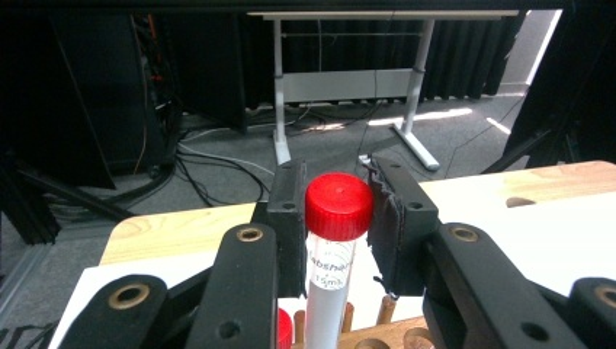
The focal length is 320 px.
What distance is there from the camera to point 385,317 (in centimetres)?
21.0

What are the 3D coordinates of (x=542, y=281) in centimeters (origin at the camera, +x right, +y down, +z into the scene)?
(23.8, 10.8, 31.7)

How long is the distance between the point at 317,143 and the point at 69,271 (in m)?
1.236

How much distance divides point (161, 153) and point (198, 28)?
616 millimetres

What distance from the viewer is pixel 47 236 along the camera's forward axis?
1.131m

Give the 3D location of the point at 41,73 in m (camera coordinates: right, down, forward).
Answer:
(-0.807, -0.307, 0.947)

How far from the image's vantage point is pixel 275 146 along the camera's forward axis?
5.634 feet

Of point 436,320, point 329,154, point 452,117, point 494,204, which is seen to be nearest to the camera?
point 436,320

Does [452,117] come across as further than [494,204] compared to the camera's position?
Yes

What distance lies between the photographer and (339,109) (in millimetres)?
2158

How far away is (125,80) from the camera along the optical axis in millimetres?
1119

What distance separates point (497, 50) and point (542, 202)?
7.246 ft

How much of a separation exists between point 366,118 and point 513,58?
49.25 inches

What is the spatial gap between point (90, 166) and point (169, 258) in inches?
41.50

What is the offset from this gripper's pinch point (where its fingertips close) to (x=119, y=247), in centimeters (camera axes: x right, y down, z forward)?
(-22.9, 7.7, 25.2)

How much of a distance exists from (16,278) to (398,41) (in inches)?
83.98

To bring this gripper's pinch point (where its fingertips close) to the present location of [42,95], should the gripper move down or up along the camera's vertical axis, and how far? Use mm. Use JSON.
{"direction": "up", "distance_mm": 259}

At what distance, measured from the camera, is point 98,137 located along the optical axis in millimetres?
1190

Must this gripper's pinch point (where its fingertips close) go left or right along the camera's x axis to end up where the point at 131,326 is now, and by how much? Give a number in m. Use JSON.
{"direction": "left", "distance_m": 0.038}

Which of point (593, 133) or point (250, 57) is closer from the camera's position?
point (593, 133)

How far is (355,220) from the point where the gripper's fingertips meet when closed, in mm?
32

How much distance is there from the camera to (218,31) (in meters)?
1.396

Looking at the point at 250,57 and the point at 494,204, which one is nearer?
the point at 494,204

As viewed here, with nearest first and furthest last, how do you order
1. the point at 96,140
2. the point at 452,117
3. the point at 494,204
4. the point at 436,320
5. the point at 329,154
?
the point at 436,320, the point at 494,204, the point at 96,140, the point at 329,154, the point at 452,117

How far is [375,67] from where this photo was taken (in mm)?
2036

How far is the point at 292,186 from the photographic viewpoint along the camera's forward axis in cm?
8.1

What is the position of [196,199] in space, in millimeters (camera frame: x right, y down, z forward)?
(-488, 109, 1383)
